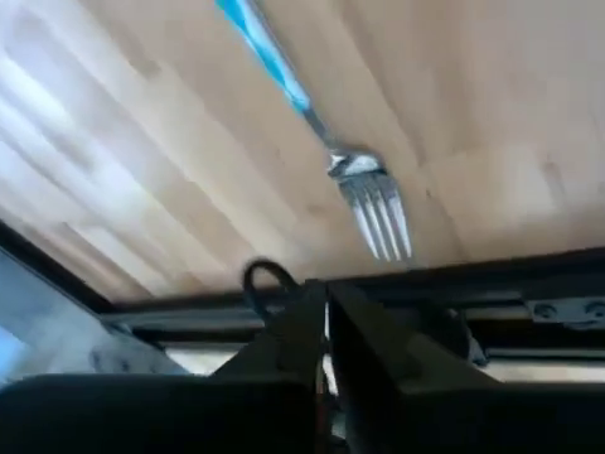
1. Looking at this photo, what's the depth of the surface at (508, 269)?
approximately 21.9 centimetres
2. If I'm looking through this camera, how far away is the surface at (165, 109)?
approximately 21.4 centimetres
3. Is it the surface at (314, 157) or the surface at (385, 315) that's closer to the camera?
the surface at (385, 315)
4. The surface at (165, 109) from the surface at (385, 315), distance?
approximately 17.8 centimetres
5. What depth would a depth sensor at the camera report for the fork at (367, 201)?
approximately 21.8 centimetres
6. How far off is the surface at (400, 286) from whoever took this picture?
approximately 25.4 centimetres
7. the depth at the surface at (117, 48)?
approximately 19.4 centimetres
